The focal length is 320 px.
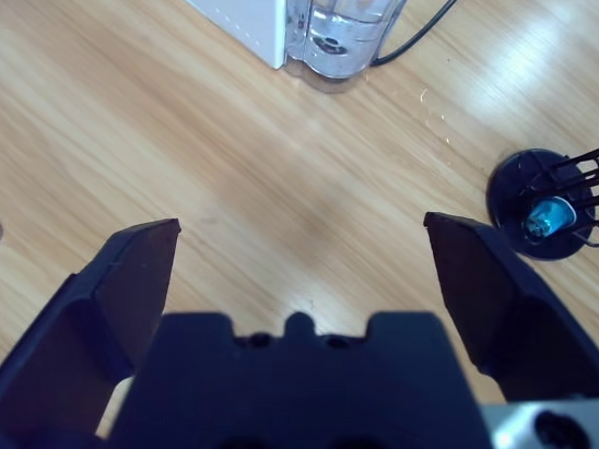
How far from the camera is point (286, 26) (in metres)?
0.270

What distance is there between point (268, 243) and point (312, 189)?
65mm

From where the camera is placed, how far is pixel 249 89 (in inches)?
12.47

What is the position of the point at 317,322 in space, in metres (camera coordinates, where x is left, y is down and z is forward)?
(-0.016, 0.088, 0.286)

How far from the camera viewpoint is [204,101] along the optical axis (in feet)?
1.020

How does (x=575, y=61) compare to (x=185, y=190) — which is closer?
(x=185, y=190)

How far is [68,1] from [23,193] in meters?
0.194

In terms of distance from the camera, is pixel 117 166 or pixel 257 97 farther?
pixel 257 97

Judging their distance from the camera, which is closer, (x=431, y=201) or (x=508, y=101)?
(x=431, y=201)

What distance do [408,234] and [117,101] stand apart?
298 millimetres

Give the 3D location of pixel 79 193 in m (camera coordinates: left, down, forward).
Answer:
(0.195, -0.027, 0.287)

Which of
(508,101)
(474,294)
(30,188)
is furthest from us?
(508,101)

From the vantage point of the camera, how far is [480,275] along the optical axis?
88mm

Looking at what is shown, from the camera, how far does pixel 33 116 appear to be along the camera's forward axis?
0.294 m

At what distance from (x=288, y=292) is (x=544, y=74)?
1.160ft

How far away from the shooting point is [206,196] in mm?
296

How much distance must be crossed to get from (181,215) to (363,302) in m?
0.182

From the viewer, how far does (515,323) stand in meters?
0.075

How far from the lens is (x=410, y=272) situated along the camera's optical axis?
302 millimetres

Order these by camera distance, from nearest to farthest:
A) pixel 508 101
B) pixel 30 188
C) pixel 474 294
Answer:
pixel 474 294 < pixel 30 188 < pixel 508 101

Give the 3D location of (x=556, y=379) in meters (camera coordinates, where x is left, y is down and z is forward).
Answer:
(-0.053, 0.032, 0.065)

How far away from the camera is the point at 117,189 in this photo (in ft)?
0.952

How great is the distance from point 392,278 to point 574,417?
26.0 centimetres
